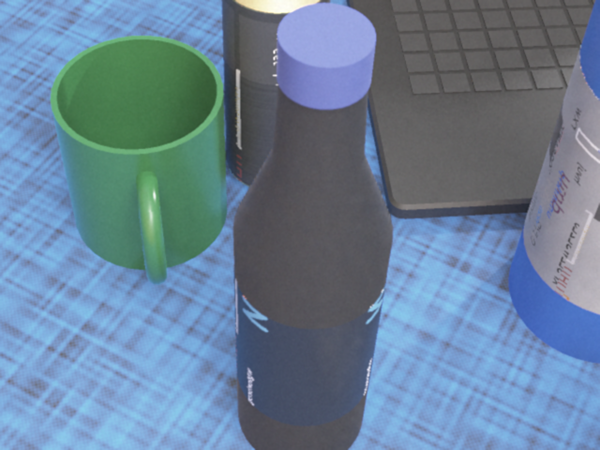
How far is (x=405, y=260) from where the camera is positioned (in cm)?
55.1

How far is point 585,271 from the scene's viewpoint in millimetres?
469

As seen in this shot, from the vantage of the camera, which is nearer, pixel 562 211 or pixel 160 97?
pixel 562 211

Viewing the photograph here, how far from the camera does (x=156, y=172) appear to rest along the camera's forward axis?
0.48 meters

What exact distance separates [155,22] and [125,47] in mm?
148

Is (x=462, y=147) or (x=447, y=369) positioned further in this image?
(x=462, y=147)

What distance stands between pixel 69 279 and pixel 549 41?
33.3 centimetres

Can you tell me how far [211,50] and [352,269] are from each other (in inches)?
12.71

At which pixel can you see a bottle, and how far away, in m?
(311, 244), 0.356 m

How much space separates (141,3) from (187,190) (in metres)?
0.22

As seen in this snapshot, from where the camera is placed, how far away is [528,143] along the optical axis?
0.59 meters

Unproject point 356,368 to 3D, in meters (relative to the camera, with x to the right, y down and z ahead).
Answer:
(0.023, 0.059, 0.421)

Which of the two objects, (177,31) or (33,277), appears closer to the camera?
(33,277)

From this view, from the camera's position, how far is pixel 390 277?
54.4 centimetres

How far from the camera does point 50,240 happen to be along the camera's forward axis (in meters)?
0.55

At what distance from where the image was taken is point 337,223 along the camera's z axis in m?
0.35

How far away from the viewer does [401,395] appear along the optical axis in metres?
0.50

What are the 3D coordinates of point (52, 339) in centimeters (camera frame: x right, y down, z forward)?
(-12.3, 5.7, 51.2)
